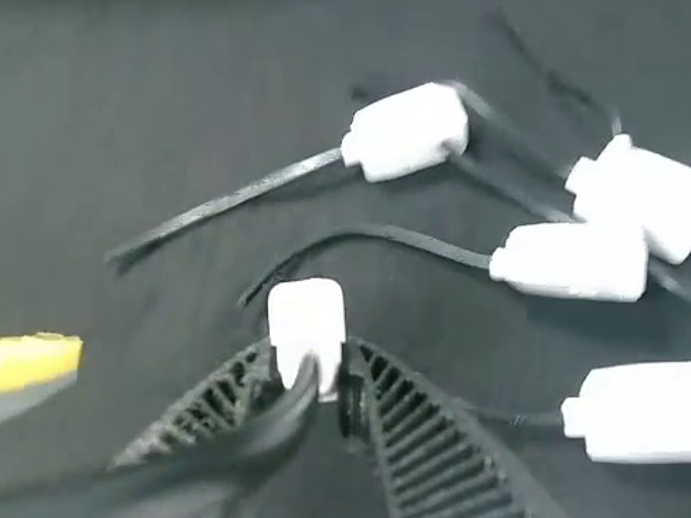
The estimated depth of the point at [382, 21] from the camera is 357 millimeters.
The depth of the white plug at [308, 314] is 136 millimeters.
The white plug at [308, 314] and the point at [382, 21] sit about 264 millimeters from each other.
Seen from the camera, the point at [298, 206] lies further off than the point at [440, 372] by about 56 millimeters.
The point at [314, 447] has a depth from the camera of 258 millimeters.
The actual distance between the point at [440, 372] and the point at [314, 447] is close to 59 millimeters.
